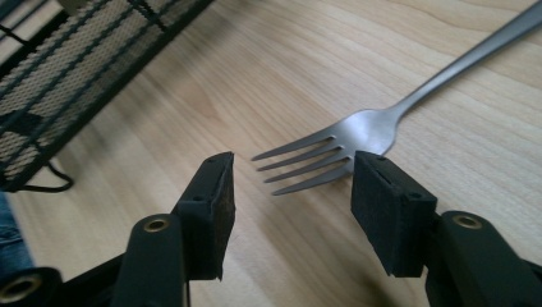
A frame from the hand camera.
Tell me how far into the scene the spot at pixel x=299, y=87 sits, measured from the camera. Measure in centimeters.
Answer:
The camera is 14 cm from the spot at pixel x=299, y=87.
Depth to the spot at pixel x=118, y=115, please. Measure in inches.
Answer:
7 in from the camera.
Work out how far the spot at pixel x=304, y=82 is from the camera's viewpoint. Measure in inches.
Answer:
The depth is 5 in.
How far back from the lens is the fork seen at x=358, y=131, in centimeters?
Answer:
About 12 cm.
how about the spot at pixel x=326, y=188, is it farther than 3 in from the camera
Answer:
yes
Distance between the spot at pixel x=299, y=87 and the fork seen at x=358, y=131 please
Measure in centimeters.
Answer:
I'd say 4 cm.
